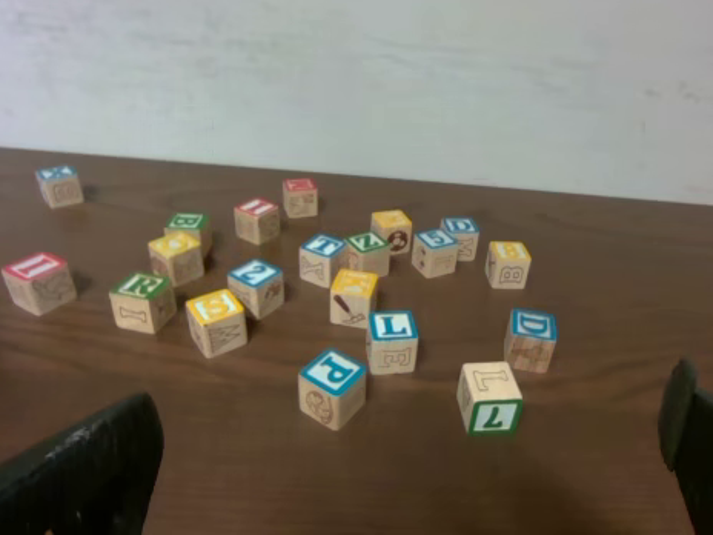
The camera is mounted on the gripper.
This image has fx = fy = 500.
**Question:** In which direction, rightward or leftward from the camera, would a sideways sweep of the blue-edged cube at (x=392, y=334) bring it into contact with the yellow-faced cube at (x=215, y=311)?
**Answer:** Leftward

**Question:** To place a caption next to the yellow-faced cube at (x=215, y=311) inside the gap between the yellow-faced cube at (x=215, y=311) and the gripper, should it sit to the left or right of the yellow-faced cube at (x=215, y=311)?
**Answer:** Right

